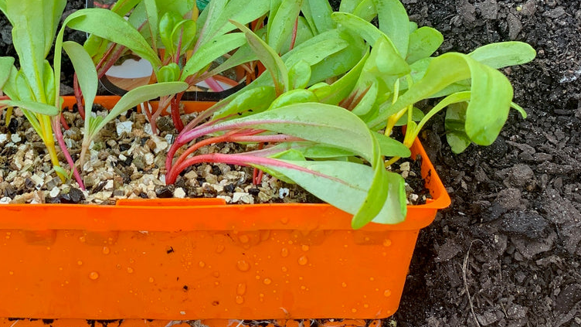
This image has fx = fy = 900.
what depth is the green leaf seen at (313,127) at
Answer:
Roughly 208 millimeters
distance the seedling cluster seen at (215,48) and the orange plastic punnet seen at (169,261)
Answer:
Roughly 55 millimeters
